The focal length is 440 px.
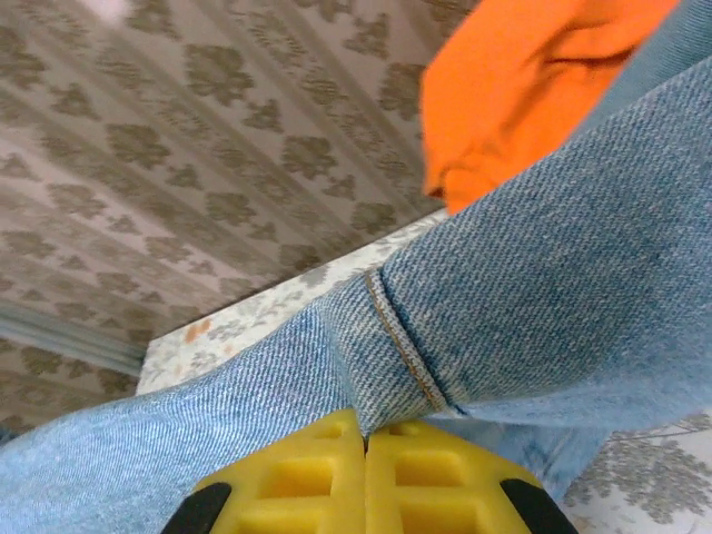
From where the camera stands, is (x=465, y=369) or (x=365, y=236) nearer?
(x=465, y=369)

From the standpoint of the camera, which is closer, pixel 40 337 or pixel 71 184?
pixel 71 184

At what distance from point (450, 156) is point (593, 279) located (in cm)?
26.2

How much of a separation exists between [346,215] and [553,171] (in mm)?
518

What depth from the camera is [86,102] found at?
0.445m

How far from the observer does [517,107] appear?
0.285 m

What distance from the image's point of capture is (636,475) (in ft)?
1.062

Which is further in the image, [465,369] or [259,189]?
[259,189]

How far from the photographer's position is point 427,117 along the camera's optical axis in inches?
14.61

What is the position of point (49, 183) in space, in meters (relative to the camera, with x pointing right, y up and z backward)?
(-0.382, 0.103, -0.530)

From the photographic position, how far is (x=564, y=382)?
0.097 metres

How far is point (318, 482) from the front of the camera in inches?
2.86

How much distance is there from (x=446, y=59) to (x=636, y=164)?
0.961ft

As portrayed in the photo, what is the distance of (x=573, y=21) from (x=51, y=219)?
2.105ft

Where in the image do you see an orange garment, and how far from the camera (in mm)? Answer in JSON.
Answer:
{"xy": [523, 89], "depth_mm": 281}

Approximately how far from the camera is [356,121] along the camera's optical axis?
0.478m

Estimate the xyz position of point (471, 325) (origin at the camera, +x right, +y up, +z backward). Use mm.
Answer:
(22, -12, -86)

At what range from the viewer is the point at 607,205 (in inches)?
3.45
